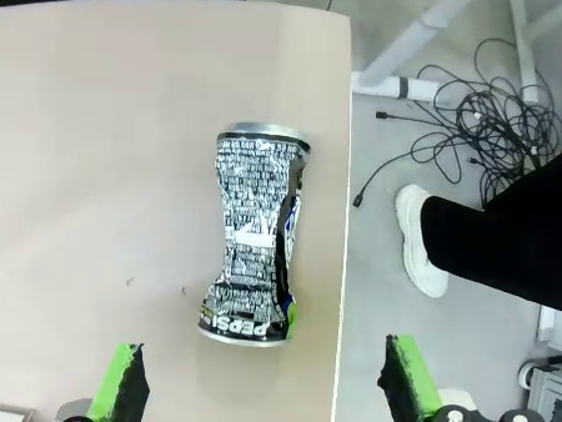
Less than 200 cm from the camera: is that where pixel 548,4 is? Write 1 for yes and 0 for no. 1
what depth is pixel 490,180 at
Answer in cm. Around 125.2 cm.
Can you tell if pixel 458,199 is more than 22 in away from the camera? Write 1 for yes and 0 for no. 1
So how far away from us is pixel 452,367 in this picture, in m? The depth is 1.200 m.
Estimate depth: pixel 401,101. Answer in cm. Estimated at 122.8 cm.
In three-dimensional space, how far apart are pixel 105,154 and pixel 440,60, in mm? approx 1238 mm
